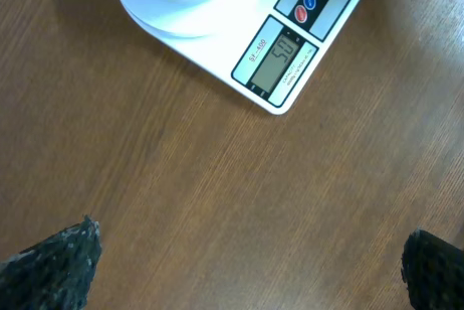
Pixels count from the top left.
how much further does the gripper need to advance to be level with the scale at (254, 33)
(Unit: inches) 9.2 in.
